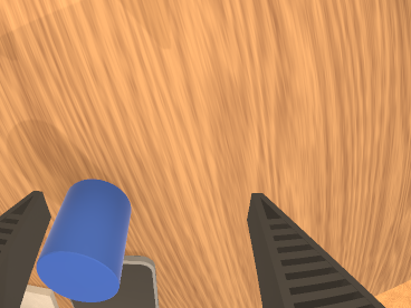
1. depth from camera for the surface at 399,246
24.9 centimetres from the camera.
2. Distance of the cylinder near 87,242 from camera < 23 centimetres?
yes
3. Need depth of the surface at 211,41 from the camera.
Somewhere near 14.3 centimetres.
4. Find the distance between the surface at 116,88 and the camera.
The depth is 15.1 centimetres.
5. Please determine how far apart the surface at 399,246 and the surface at 245,8 are.
Around 25.6 centimetres.
6. Distance between the cylinder near 87,242 and the surface at 211,41 please
Close to 11.4 centimetres.
7. Depth estimate for the surface at 308,1, please.
Approximately 13.7 centimetres.
